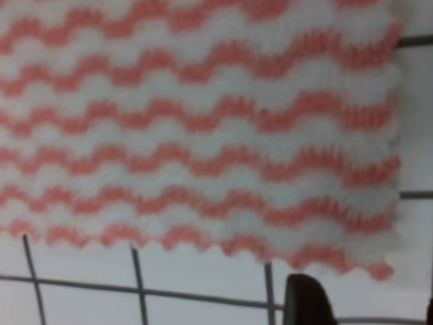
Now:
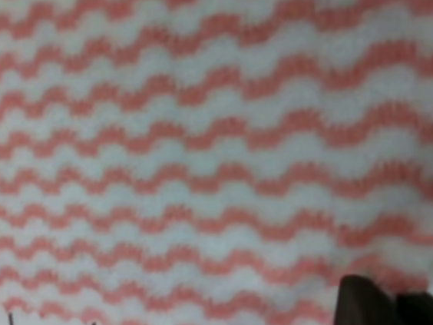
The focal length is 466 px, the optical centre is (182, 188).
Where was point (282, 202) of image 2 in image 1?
[211, 90]
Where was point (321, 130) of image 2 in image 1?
[247, 7]
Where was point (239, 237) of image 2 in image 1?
[170, 132]
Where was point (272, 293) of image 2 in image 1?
[204, 187]
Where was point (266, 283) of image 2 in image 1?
[197, 176]
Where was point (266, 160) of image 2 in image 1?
[193, 45]
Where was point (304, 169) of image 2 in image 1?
[231, 52]
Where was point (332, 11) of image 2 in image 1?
out of view
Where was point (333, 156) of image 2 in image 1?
[260, 35]
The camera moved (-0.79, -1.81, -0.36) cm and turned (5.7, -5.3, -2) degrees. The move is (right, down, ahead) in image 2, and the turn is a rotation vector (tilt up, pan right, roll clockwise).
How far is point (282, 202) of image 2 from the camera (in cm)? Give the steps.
Same point in image 1: (211, 90)
Lens distortion: small
Without the rotation = (211, 90) rotated by (-5.7, 5.3, 2) degrees = (256, 139)
Disparity in y = 139 - 202 = -63 px
Pixels from centre = 139 - 188 = -49 px
Depth = (focal length · move down - pixels from centre · move ahead) / disparity = (466 · (-1.81) - (-49) · (-0.36)) / (-63) = (-843.46 - 17.64) / (-63) = -861.1 / (-63) = 13.7 cm
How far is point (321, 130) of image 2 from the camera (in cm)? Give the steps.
Same point in image 1: (247, 7)
Lens distortion: small
Without the rotation = (247, 7) rotated by (-5.7, 5.3, 2) degrees = (294, 59)
Disparity in y = 59 - 130 = -71 px
Pixels from centre = 59 - 188 = -129 px
Depth = (focal length · move down - pixels from centre · move ahead) / disparity = (466 · (-1.81) - (-129) · (-0.36)) / (-71) = (-843.46 - 46.44) / (-71) = -889.9 / (-71) = 12.5 cm
